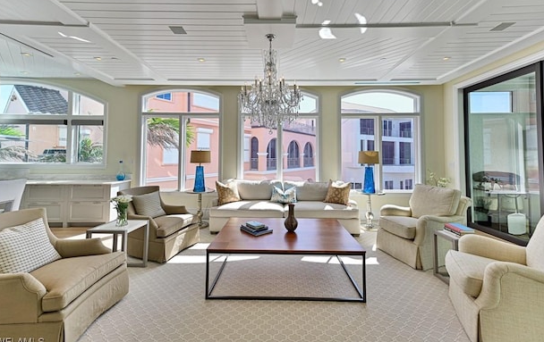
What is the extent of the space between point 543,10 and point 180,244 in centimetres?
502

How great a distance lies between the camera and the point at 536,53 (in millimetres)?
3435

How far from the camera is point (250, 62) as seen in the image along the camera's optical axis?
404 cm

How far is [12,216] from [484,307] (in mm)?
3650

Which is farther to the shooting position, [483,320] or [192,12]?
[192,12]

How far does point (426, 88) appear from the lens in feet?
18.2

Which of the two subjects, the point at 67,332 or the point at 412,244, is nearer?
the point at 67,332

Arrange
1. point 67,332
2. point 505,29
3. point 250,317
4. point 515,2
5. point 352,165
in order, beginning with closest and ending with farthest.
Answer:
point 67,332
point 250,317
point 515,2
point 505,29
point 352,165

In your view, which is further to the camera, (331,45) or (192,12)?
(331,45)

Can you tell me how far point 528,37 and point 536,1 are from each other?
101 centimetres

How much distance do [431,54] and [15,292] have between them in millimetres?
5223

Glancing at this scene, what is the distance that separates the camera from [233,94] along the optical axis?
18.5ft

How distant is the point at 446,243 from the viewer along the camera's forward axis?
3.08 metres

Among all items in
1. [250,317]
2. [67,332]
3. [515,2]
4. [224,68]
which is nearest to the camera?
[67,332]

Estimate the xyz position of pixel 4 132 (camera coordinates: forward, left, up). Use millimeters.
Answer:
(5402, 5706, 821)

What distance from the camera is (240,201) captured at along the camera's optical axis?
498cm

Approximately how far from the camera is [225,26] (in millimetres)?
2937

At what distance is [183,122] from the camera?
5805mm

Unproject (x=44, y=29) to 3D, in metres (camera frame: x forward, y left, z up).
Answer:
(3.02, 2.71, 1.68)

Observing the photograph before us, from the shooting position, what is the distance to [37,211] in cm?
227

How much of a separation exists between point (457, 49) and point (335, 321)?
13.2 feet

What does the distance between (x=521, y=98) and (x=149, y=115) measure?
6850 millimetres

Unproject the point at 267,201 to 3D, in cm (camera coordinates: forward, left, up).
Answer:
(499, 8, -60)
